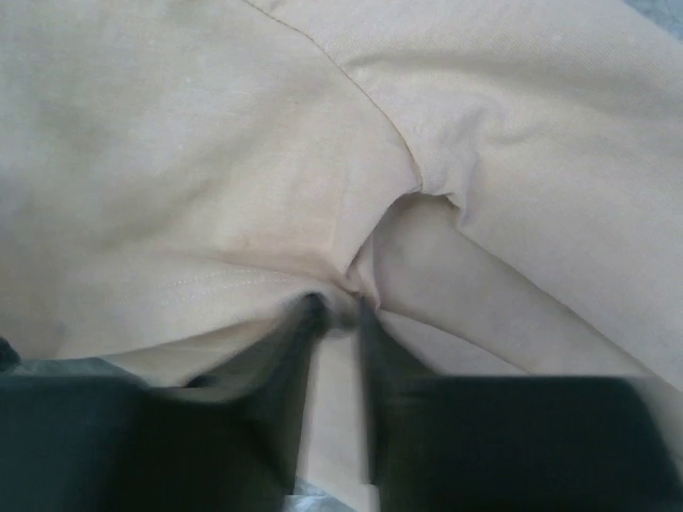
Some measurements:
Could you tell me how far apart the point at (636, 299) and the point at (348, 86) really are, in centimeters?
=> 14.7 centimeters
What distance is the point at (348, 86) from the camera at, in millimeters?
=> 160 millimeters
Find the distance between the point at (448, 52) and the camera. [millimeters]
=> 152 millimeters
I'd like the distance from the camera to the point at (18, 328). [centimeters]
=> 19.7 centimeters
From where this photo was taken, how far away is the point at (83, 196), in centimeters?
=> 18.4 centimeters
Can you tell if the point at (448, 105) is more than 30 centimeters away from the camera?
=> No
